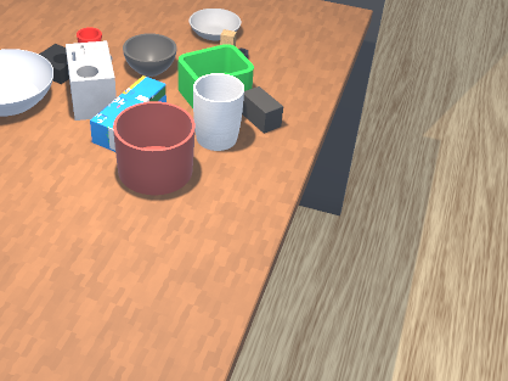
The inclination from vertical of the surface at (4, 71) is 42°.
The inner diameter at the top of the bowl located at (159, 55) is 8.4 cm.
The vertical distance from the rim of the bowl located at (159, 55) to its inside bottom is 4.2 cm.
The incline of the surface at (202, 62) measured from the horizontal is 90°.
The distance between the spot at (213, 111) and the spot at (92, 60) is 23.7 cm.
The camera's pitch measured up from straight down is 48°.
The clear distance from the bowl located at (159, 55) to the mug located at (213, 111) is 13.8 cm.
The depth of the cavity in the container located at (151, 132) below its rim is 8.0 cm.
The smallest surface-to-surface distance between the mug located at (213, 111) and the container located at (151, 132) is 2.7 cm.
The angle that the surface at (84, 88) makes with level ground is 90°.
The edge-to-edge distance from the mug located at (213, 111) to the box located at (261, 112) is 1.1 cm.
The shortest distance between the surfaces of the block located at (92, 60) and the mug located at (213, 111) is 13.2 cm.
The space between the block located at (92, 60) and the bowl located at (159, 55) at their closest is 2.9 cm.
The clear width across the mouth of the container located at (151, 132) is 10.8 cm.
